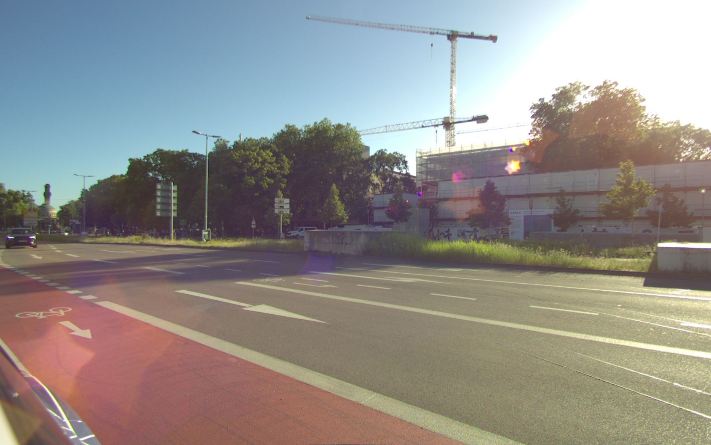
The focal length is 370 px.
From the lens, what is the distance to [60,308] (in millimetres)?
6960

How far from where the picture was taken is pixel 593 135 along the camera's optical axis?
4817 cm

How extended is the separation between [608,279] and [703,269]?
2.49 metres

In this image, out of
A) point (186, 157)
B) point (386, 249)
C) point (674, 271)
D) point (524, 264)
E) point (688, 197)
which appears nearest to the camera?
point (674, 271)

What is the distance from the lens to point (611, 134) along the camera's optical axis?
52480mm

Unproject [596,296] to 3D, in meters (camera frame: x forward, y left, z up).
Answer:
(7.22, -4.81, -1.43)

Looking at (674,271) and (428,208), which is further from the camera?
(428,208)

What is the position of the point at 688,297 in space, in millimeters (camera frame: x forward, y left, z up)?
(6879, -6313, -1373)

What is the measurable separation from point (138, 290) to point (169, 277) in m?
2.24

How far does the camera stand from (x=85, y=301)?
7697 millimetres

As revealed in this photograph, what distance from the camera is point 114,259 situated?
727 inches

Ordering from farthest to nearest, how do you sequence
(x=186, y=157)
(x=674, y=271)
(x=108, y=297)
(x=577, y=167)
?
(x=186, y=157)
(x=577, y=167)
(x=674, y=271)
(x=108, y=297)

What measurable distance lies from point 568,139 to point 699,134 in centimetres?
1896

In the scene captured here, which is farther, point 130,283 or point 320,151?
point 320,151

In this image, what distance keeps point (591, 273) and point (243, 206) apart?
213 ft

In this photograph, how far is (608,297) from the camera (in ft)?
22.8

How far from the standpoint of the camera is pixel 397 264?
44.8 feet

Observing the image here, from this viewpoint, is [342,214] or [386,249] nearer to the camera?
[386,249]

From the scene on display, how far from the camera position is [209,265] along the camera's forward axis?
580 inches

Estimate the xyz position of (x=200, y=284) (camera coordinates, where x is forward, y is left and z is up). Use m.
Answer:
(9.79, 3.97, -1.64)

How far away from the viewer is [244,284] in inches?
380

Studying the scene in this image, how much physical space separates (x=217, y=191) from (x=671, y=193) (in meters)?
58.4

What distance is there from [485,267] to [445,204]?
139 ft
